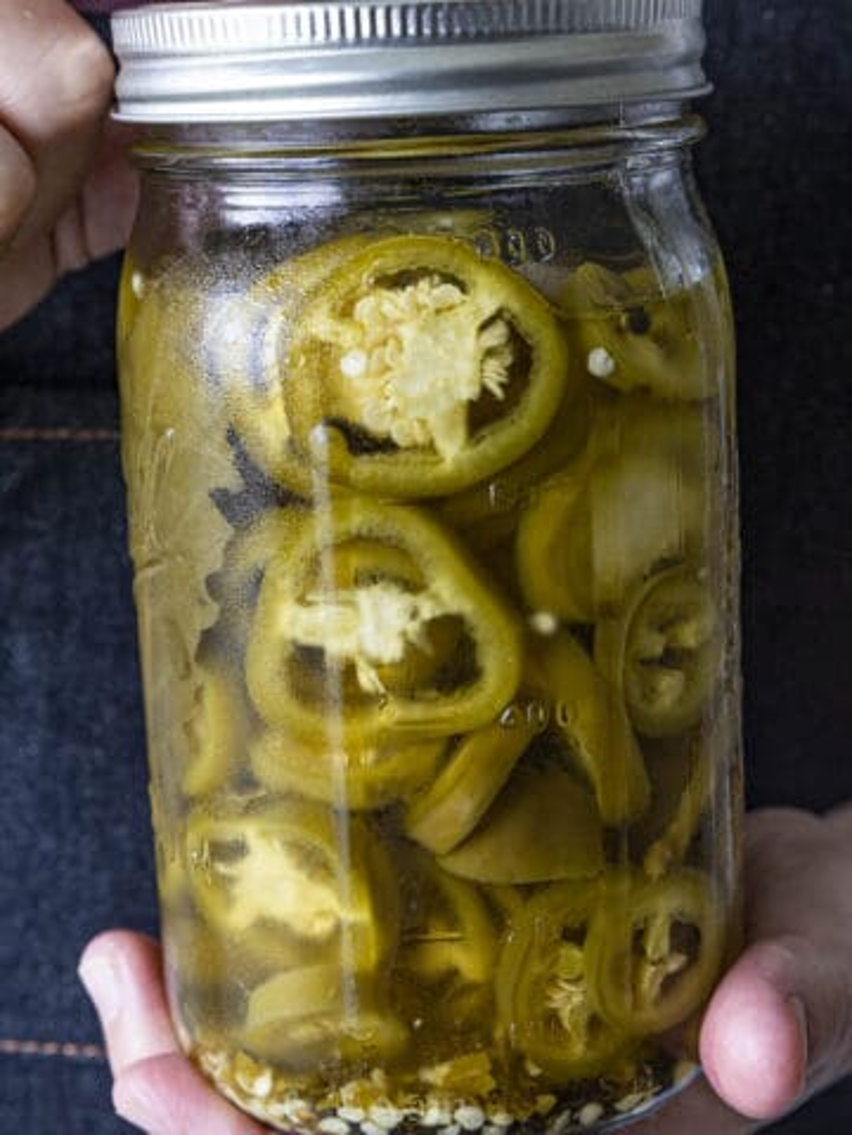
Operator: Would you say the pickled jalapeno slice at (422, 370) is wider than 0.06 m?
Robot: No
